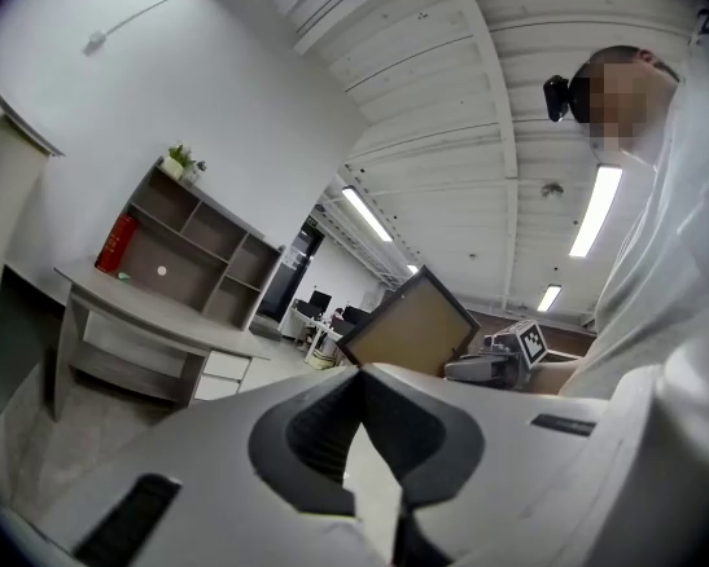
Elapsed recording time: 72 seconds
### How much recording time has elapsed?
The elapsed recording time is 72 seconds.

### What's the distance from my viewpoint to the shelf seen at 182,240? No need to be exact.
3 feet

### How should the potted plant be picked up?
Gently by its pot, keeping it upright.

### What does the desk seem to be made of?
It seems to be made of wood or a wood-like board with a greyish finish.

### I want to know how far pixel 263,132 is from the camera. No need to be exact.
3 feet

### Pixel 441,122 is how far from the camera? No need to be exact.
4 feet

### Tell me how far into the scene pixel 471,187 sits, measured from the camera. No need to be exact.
6 feet

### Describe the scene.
The tilted view shows a room with white walls, a white ceiling and long bright lights. A desk with a hutch stands against the wall on the left, holding a red object and a potted plant. A person in a light top is on the right, near another gripper and a dark-framed panel.

